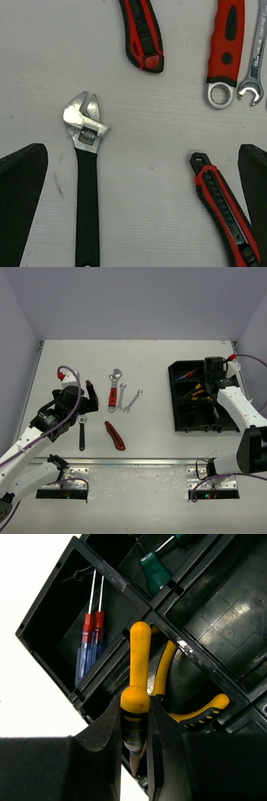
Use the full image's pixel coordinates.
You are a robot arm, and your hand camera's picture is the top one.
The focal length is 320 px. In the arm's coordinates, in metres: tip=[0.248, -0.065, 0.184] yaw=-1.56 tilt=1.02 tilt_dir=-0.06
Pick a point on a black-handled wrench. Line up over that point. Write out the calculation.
Black-handled wrench: at (86, 194)
Going straight down, the gripper lands at: (129, 154)
Offset right in the picture ≈ -0.043 m
Offset up in the picture ≈ -0.039 m
Picture right, in the arm's axes = (cos(yaw), sin(yaw)) = (cos(-1.56), sin(-1.56)) = (0.011, -1.000)
Picture up, in the arm's axes = (-sin(yaw), cos(yaw)) = (1.000, 0.011)
Move = offset right × picture right + offset up × picture up = -0.043 × (0.011, -1.000) + (-0.039) × (1.000, 0.011) = (-0.039, 0.043) m
Target = tip + move = (0.248, -0.065) + (-0.039, 0.043) = (0.209, -0.022) m
Distance to move = √((-0.039)² + 0.043²) = 0.058 m
Lined up already (within 0.02 m)? 0.058 ≥ 0.02, so no
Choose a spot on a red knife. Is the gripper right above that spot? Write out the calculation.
Red knife: at (228, 218)
Going straight down, the gripper lands at: (129, 154)
Offset right in the picture ≈ 0.099 m
Offset up in the picture ≈ -0.064 m
Picture right, in the arm's axes = (cos(yaw), sin(yaw)) = (cos(-1.56), sin(-1.56)) = (0.011, -1.000)
Picture up, in the arm's axes = (-sin(yaw), cos(yaw)) = (1.000, 0.011)
Move = offset right × picture right + offset up × picture up = 0.099 × (0.011, -1.000) + (-0.064) × (1.000, 0.011) = (-0.063, -0.100) m
Target = tip + move = (0.248, -0.065) + (-0.063, -0.100) = (0.185, -0.165) m
Distance to move = √((-0.063)² + (-0.100)²) = 0.118 m
Lined up (within 0.02 m)? 0.118 ≥ 0.02, so no
